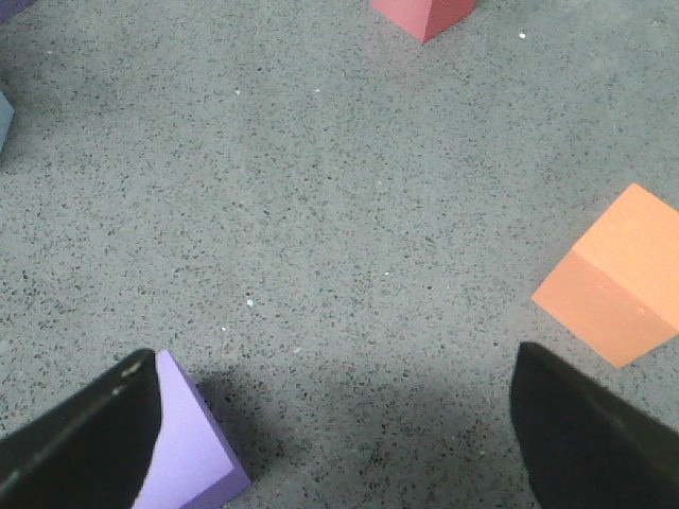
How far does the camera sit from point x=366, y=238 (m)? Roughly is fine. 0.33
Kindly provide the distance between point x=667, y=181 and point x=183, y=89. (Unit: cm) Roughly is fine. 35
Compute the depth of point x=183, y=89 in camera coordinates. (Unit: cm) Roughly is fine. 39
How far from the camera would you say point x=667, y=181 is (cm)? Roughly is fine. 36
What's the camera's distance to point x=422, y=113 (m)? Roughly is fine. 0.38
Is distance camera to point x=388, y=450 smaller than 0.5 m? yes
